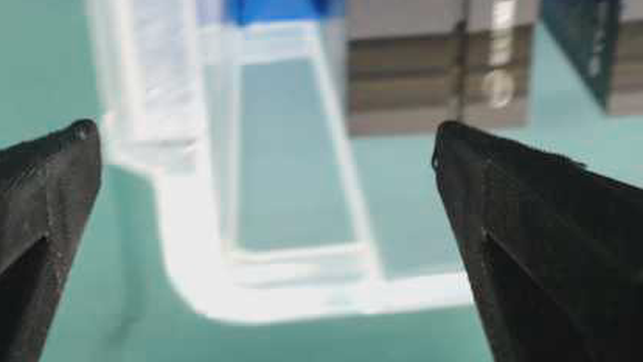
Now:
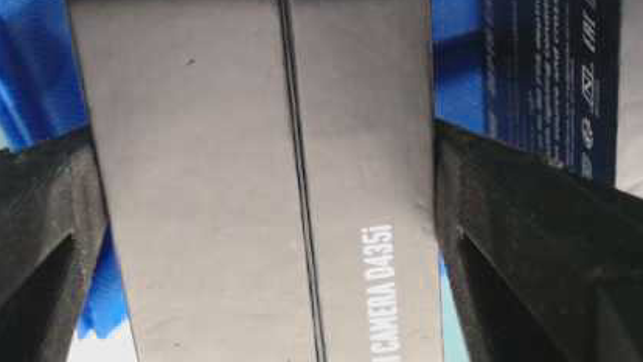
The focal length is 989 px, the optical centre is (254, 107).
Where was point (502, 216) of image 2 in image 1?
on the gripper
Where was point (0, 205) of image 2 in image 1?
on the gripper
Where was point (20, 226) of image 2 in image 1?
on the gripper
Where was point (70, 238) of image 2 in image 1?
on the gripper
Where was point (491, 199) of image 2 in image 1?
on the gripper
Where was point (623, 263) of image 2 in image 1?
on the gripper
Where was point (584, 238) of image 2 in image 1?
on the gripper
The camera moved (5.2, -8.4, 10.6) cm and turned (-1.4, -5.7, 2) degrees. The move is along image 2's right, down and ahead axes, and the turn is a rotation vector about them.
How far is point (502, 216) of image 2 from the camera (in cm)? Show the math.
Same point in image 1: it moves with the camera, so can't triangulate
Estimated depth ≈ 13.1 cm
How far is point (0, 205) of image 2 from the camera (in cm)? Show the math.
Same point in image 1: it moves with the camera, so can't triangulate
Estimated depth ≈ 11.9 cm
